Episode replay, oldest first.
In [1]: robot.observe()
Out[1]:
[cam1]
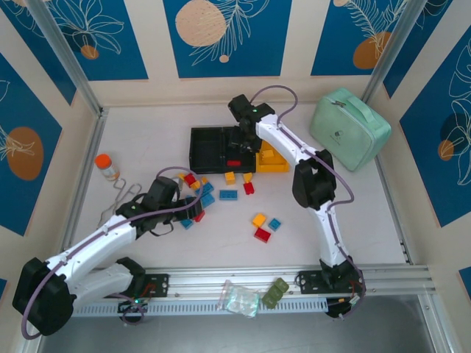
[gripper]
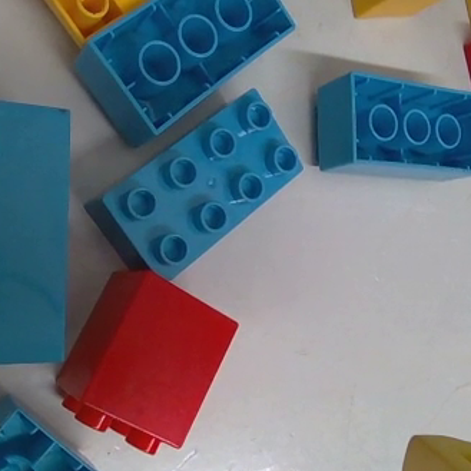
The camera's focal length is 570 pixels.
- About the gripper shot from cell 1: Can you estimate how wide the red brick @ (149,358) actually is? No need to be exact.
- 4 centimetres
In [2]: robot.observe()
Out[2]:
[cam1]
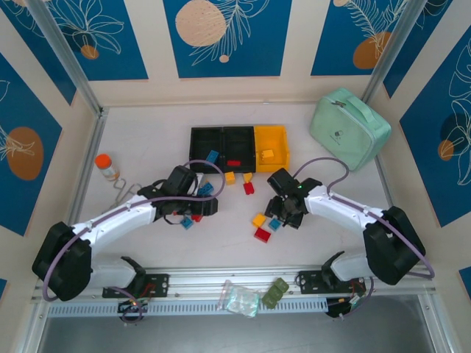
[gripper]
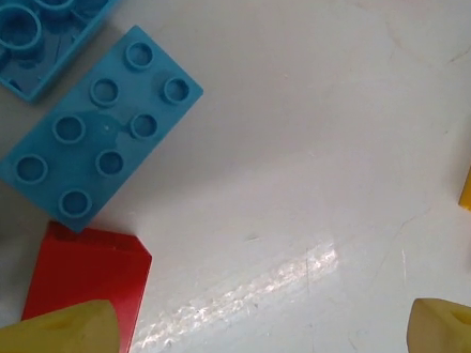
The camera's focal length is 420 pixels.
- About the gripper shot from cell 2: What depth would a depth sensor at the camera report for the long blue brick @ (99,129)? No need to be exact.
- 13 centimetres
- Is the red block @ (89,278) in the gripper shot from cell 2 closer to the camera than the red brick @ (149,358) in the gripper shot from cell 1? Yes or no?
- yes
